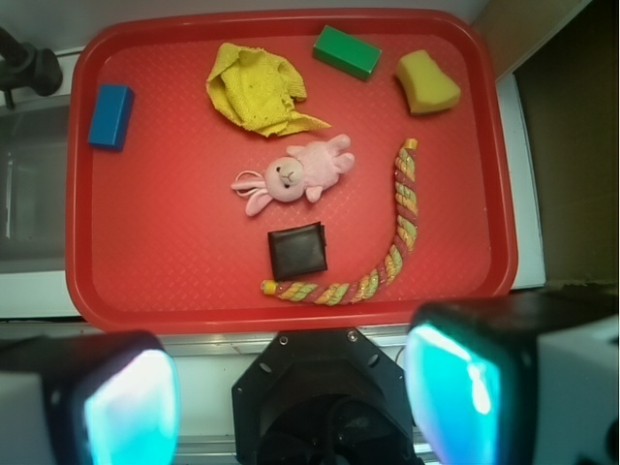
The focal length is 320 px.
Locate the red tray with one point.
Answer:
(291, 313)

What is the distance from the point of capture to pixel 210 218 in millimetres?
281

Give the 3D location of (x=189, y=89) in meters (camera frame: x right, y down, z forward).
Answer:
(-0.098, -0.137, 0.292)

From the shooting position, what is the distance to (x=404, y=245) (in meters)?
0.27

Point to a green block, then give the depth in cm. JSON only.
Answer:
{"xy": [346, 52], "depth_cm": 28.2}

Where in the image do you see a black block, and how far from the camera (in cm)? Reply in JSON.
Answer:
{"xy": [296, 251], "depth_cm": 26.3}

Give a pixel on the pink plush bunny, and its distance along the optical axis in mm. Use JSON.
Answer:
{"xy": [293, 173], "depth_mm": 257}

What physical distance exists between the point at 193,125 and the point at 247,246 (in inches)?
4.81

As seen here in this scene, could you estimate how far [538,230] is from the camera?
289mm

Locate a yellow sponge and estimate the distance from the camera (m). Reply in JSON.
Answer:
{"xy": [428, 84], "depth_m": 0.271}

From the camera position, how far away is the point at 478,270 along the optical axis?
277 millimetres

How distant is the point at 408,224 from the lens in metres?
0.27

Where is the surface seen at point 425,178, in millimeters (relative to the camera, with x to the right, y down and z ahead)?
(118, -53, 285)

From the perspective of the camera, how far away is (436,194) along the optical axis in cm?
28.4

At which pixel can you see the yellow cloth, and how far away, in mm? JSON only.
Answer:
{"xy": [257, 90], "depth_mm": 272}

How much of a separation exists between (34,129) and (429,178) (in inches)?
15.12

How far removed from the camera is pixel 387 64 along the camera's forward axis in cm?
29.4

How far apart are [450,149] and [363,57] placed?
11.5cm

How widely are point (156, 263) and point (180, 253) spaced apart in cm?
2.3

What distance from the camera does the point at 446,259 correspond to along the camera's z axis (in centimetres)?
27.8
